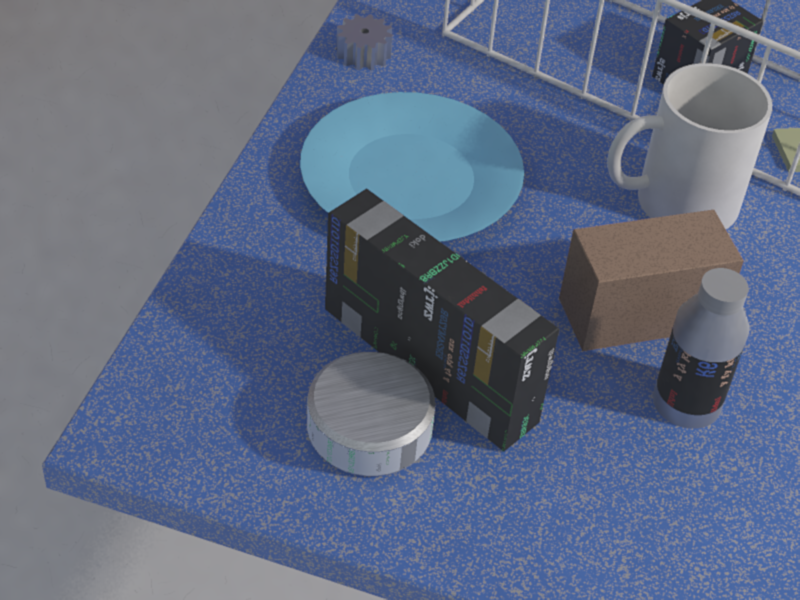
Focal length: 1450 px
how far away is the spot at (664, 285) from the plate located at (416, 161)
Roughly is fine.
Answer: 25 centimeters
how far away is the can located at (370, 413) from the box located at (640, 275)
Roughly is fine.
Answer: 21 centimeters
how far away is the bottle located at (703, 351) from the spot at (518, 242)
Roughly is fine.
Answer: 22 centimeters
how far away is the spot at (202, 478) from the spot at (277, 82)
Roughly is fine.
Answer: 149 centimeters
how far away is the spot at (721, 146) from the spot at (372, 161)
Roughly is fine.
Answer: 28 centimeters
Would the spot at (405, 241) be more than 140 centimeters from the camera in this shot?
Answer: No
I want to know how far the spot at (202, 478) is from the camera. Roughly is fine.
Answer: 95 centimeters
